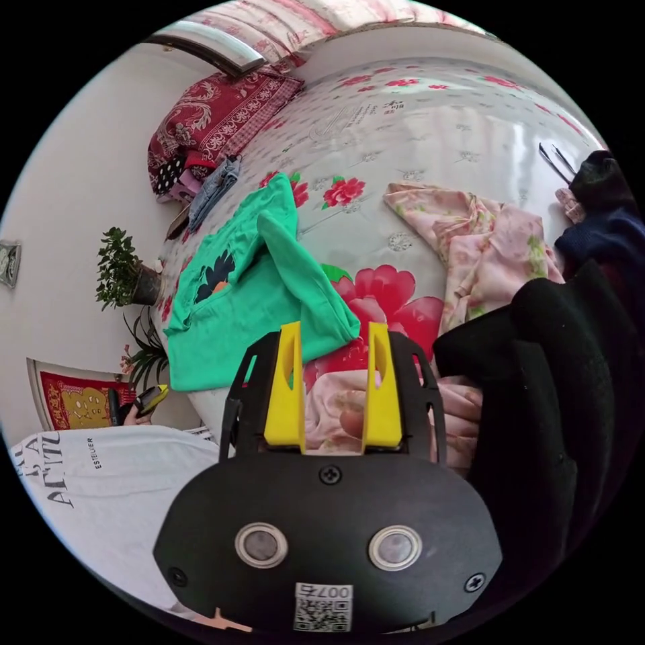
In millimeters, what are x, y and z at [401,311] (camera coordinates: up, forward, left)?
(22, 238, -105)

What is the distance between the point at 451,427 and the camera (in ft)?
0.40

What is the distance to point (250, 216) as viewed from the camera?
47.4cm

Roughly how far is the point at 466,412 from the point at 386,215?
0.30 meters

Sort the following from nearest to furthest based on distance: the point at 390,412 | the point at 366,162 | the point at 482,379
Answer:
the point at 390,412, the point at 482,379, the point at 366,162

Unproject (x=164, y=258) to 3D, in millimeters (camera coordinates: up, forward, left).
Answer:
(573, 1163, 1310)

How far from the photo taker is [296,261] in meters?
0.27

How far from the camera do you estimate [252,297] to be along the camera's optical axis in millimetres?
396

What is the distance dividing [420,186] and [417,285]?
174 mm

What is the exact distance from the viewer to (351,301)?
27.9 centimetres

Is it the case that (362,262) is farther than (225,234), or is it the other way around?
(225,234)

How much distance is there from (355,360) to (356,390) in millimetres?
48

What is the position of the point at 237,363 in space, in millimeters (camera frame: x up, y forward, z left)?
(-78, 388, 189)

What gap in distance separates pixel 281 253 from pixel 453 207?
0.919 feet

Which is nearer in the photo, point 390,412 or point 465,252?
point 390,412

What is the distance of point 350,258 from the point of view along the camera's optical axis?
0.29m

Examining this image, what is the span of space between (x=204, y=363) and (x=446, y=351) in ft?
1.79

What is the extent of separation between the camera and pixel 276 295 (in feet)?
1.17

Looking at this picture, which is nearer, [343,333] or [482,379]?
[482,379]

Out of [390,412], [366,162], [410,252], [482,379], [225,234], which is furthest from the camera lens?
[225,234]

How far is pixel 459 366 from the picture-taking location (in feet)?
0.50

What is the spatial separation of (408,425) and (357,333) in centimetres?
20.0

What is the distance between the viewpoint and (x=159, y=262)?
1.15 meters
